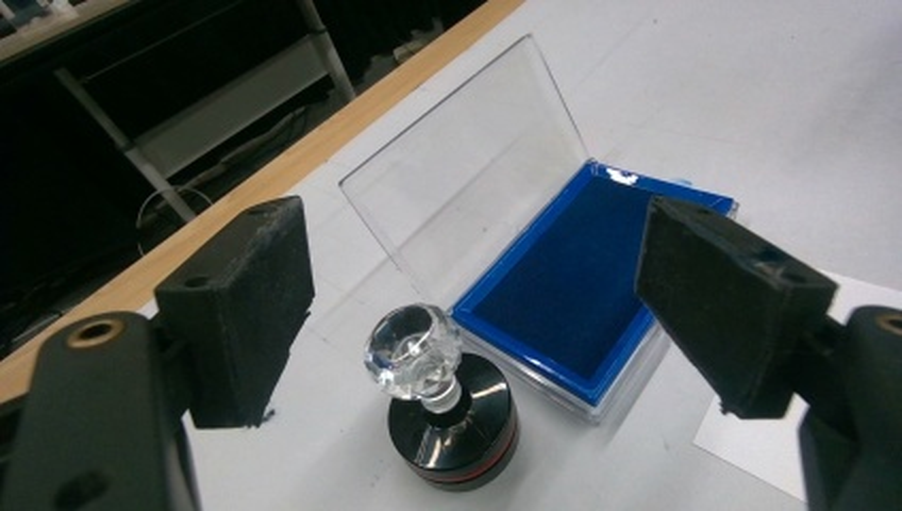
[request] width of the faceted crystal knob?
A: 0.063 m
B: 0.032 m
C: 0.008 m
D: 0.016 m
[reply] B
